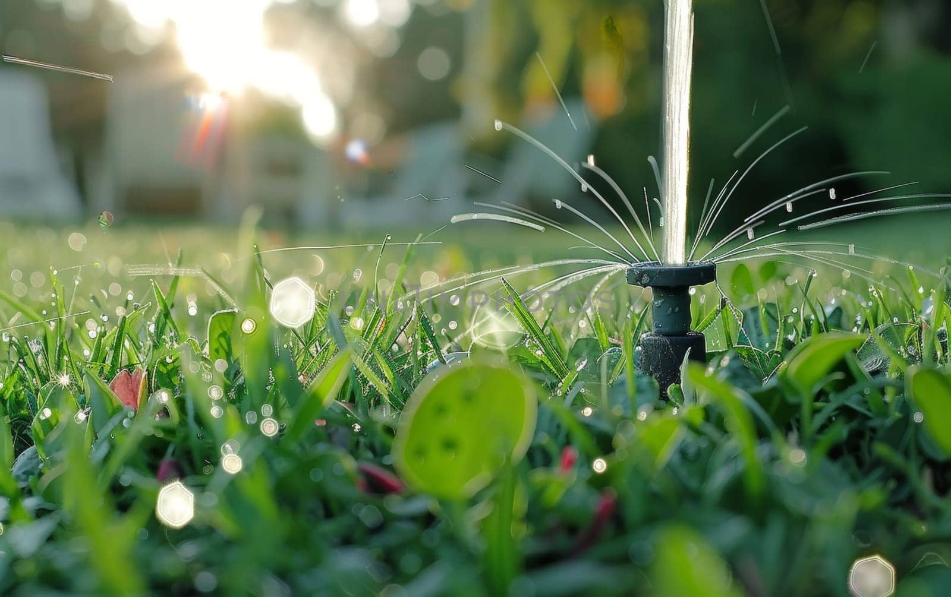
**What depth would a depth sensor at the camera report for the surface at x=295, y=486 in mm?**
Approximately 463 mm.

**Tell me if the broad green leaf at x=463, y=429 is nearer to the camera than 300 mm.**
No.

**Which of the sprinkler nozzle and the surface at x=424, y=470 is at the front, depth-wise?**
The surface at x=424, y=470.

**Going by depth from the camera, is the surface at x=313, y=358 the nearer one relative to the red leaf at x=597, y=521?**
No.

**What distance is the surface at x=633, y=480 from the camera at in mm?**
Approximately 442 mm.

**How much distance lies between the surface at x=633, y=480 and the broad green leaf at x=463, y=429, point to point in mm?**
Approximately 61 mm.

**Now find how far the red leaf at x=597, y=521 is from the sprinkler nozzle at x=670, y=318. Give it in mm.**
Approximately 174 mm.

